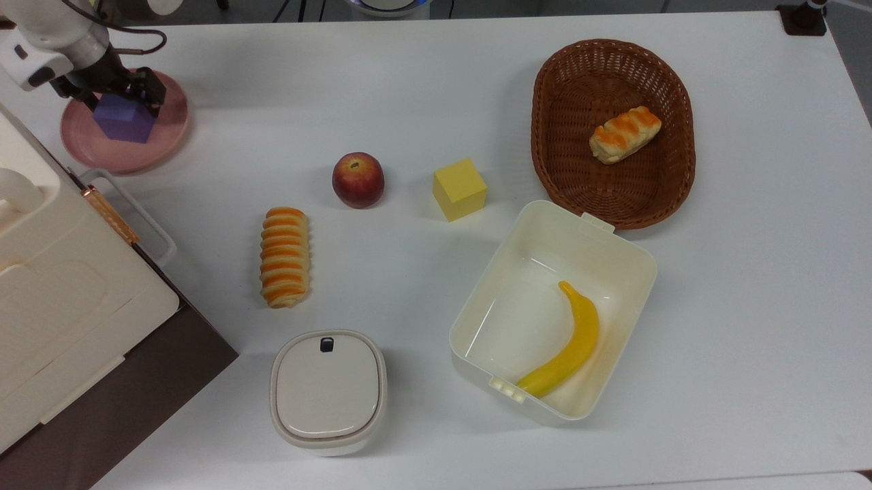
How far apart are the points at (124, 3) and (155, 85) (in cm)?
20.8
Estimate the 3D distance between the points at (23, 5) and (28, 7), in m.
0.006
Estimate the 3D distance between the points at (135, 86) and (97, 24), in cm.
13.7
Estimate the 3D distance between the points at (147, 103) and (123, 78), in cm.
6.1
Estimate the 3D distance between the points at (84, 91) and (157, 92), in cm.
9.8
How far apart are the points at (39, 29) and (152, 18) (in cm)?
12.3
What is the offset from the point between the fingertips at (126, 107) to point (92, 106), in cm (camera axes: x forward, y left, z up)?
-1.7, 4.3, -0.2
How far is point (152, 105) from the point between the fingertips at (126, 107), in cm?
5.7
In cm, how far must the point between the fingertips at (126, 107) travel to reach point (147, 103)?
6.6
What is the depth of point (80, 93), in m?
0.874
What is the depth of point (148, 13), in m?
0.702
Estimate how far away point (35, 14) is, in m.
0.670
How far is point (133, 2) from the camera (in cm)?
68.2
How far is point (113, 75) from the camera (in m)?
0.825
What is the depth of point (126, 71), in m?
0.855
